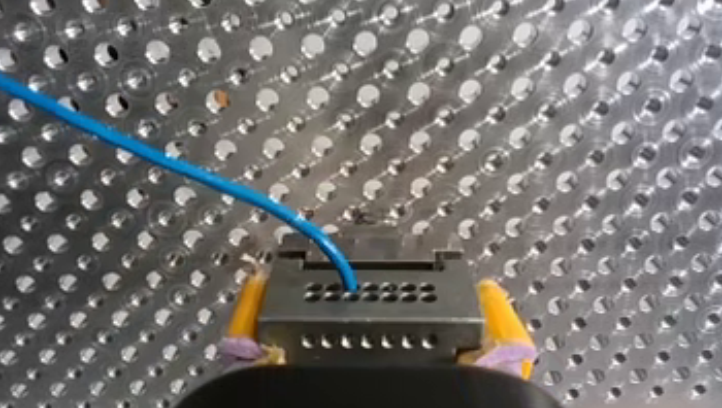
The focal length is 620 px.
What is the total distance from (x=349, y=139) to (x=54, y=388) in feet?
0.65

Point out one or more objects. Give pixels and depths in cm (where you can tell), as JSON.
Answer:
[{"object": "connector", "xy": [368, 297]}, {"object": "table", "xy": [593, 97], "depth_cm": 25.3}, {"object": "blue cable", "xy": [130, 145]}]

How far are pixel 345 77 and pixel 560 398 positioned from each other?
0.19 metres

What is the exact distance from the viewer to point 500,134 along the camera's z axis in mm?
260

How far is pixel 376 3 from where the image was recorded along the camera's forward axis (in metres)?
0.24

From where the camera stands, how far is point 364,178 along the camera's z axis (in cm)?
26.9

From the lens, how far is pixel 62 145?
0.27 metres

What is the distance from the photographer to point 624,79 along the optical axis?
0.829 ft

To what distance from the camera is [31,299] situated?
0.29 metres

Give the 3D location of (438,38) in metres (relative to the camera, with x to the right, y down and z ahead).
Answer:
(0.031, -0.066, 0.246)

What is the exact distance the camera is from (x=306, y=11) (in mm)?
243

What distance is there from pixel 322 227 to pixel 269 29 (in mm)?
88

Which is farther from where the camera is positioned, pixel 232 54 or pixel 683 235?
pixel 683 235

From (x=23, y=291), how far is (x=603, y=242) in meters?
0.27

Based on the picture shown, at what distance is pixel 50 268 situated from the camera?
28.8 cm

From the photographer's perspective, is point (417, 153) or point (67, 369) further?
point (67, 369)

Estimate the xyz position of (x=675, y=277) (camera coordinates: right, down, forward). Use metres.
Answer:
(0.145, 0.034, 0.287)
